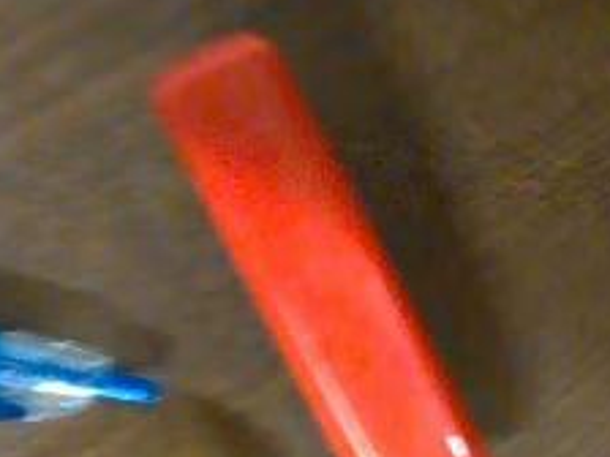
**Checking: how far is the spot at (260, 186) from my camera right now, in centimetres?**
13.1

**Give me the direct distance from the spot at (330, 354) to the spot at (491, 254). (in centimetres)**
5.3

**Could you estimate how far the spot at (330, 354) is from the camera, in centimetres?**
13.4

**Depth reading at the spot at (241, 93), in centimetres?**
13.0

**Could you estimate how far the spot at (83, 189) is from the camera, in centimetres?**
16.8

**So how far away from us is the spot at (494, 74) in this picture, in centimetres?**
17.4

